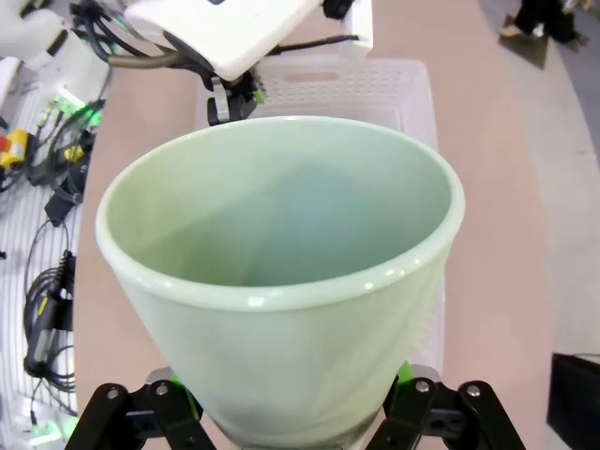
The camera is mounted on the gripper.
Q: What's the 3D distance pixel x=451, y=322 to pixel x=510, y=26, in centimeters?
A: Roughly 176.9 centimetres in a straight line.
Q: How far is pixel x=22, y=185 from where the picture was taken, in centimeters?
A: That's 60.2 centimetres.
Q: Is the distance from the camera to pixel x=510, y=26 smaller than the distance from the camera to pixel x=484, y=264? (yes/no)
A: No
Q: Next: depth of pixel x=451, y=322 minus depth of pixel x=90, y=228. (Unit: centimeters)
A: Just about -6.9 centimetres.
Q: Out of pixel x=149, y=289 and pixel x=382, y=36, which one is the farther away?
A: It would be pixel x=382, y=36.
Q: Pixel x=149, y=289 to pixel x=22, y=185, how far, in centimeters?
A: That's roughly 84.1 centimetres.
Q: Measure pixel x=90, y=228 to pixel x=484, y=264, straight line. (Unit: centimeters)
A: 47.8 centimetres or so.
